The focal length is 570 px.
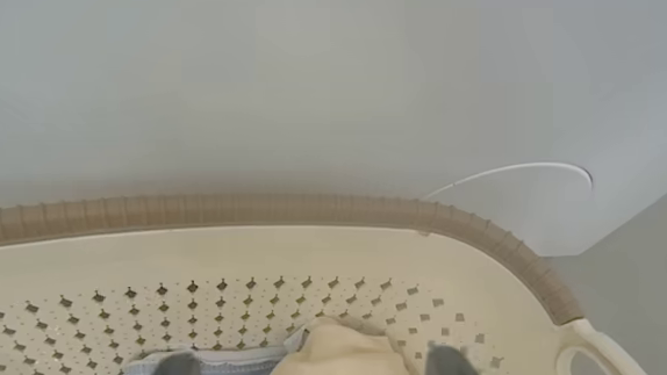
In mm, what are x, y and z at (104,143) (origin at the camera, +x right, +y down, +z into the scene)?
(-71, -13, 177)

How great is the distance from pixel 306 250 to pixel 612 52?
4.97 inches

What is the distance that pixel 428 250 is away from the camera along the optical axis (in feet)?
0.71

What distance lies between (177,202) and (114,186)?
0.071 ft

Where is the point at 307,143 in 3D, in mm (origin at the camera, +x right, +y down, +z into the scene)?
(-10, -15, 201)

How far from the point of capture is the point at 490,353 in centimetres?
21.7

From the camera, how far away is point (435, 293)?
0.739 feet

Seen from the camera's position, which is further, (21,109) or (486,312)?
(486,312)

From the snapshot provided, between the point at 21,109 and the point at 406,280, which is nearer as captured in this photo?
the point at 21,109

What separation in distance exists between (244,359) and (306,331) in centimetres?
3.4

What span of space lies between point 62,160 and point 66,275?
0.04 m

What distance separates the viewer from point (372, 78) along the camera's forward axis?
0.18 metres

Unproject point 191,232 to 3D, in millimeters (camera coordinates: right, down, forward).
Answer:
(-49, 16, 196)

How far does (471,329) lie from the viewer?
8.75 inches

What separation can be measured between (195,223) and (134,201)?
0.92 inches

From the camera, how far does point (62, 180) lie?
187 mm

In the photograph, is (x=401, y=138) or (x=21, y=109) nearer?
(x=21, y=109)

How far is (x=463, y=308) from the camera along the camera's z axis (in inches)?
8.73

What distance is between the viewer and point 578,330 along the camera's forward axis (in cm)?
19.2

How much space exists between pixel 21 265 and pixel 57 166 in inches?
1.37

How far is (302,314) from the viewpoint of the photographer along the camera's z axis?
248 mm
